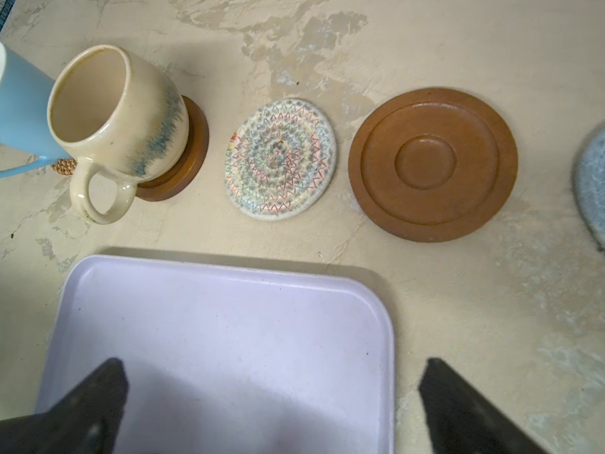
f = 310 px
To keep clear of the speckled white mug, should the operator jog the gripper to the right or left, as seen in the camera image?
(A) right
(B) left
(A) right
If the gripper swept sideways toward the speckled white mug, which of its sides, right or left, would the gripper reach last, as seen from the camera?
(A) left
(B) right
(A) left
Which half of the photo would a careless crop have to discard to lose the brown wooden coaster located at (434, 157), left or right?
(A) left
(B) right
(B) right
